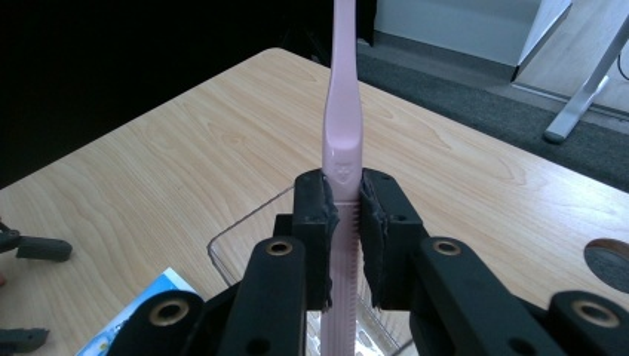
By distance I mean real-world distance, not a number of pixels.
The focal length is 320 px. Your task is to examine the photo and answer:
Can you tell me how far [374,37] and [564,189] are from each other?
165.5cm

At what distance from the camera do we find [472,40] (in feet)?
4.708

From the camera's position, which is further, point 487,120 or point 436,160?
point 487,120

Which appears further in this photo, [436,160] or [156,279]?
[436,160]

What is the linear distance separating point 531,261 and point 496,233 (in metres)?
0.035

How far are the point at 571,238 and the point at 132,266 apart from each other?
1.327ft

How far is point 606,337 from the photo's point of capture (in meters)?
0.049

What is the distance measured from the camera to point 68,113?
0.699m

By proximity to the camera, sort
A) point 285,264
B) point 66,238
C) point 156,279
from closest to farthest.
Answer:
point 285,264 < point 156,279 < point 66,238

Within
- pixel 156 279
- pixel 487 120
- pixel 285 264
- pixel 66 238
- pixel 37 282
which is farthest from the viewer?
pixel 487 120

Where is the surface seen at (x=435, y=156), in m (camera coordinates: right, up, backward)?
(0.137, 0.024, -0.363)

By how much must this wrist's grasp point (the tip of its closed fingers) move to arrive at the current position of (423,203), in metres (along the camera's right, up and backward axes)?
(0.101, -0.020, -0.210)

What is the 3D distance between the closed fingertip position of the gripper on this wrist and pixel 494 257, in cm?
23.0

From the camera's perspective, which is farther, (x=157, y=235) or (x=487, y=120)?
(x=487, y=120)

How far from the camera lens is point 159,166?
0.401 meters

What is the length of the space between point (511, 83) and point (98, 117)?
156.8cm

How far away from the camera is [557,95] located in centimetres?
133.1

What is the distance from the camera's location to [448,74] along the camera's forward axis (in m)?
1.532

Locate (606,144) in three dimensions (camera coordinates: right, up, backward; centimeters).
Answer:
(105.1, 11.9, -115.2)

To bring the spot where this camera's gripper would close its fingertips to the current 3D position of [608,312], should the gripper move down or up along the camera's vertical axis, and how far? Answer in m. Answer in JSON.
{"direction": "down", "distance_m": 0.016}

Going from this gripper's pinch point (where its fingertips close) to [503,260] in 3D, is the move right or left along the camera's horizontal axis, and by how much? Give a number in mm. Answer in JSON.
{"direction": "right", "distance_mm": 154}

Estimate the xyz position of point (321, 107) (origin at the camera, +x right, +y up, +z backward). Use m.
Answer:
(0.010, 0.097, -0.446)

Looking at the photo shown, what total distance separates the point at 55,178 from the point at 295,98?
12.97 inches

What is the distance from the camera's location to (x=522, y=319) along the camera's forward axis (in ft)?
0.166

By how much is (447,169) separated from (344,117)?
0.288 meters

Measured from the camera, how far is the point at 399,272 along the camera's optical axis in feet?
0.250

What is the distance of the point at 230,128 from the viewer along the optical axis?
0.436 metres
